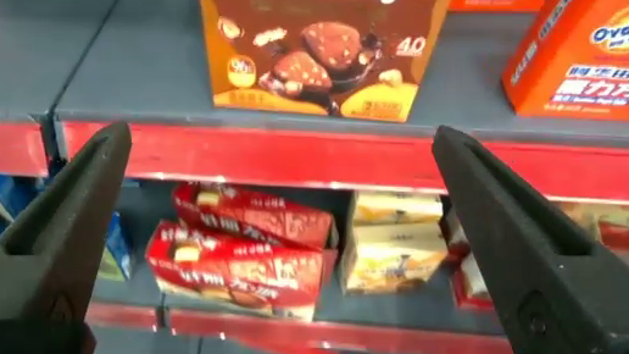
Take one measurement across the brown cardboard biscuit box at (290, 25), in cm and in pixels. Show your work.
Real size ≈ 13.3 cm
Opposite edges: (204, 25), (440, 25)
Size in the image = 440 − 204 = 236 px
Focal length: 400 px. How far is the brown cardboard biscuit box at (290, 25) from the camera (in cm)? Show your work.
Depth = focal length × real size ÷ size in the image = 400 × 13.3 ÷ 236 = 22.5 cm
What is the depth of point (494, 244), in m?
0.091
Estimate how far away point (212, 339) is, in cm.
65.0
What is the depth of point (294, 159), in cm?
28.4
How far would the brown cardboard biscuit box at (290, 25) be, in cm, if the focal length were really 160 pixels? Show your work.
Depth = focal length × real size ÷ size in the image = 160 × 13.3 ÷ 236 = 9.0 cm
